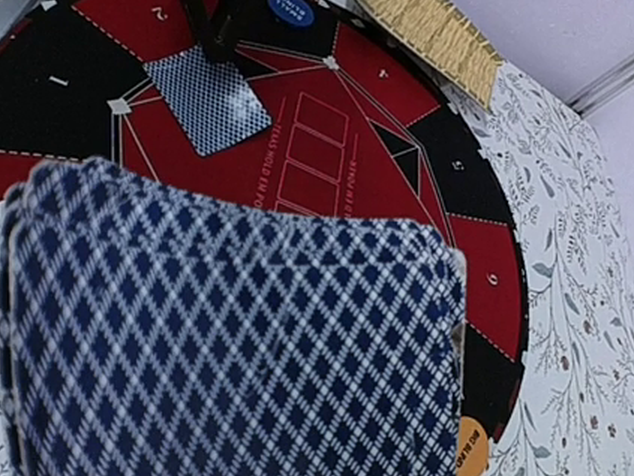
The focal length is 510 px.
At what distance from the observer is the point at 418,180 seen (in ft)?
1.43

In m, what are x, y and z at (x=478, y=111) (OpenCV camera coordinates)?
(0.184, -0.145, 0.551)

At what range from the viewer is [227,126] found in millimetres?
346

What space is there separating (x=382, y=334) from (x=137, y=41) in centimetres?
33.9

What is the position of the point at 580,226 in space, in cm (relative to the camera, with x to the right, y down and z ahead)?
(32.7, -1.6, 57.9)

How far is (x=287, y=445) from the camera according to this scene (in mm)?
61

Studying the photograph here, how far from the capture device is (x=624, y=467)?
44.5 centimetres

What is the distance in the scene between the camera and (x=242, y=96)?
0.36 metres

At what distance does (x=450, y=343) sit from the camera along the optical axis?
0.08 m

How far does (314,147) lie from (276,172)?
4.6 cm

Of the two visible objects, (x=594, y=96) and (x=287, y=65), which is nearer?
(x=287, y=65)

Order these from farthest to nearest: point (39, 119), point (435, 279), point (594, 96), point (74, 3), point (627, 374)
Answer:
1. point (594, 96)
2. point (627, 374)
3. point (74, 3)
4. point (39, 119)
5. point (435, 279)

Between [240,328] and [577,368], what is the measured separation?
0.49m

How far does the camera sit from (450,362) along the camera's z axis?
0.251 ft

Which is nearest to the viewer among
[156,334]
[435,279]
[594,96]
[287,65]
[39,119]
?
[156,334]

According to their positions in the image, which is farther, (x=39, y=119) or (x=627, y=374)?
(x=627, y=374)

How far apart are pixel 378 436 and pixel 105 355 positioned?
0.04 m

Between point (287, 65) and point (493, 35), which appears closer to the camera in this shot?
point (287, 65)

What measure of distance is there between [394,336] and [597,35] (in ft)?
2.64

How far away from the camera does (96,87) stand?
0.30 m

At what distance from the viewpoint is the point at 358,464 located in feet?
0.21

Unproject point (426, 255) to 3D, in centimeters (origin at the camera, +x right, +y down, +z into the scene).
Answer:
(1.8, 0.3, 8.1)
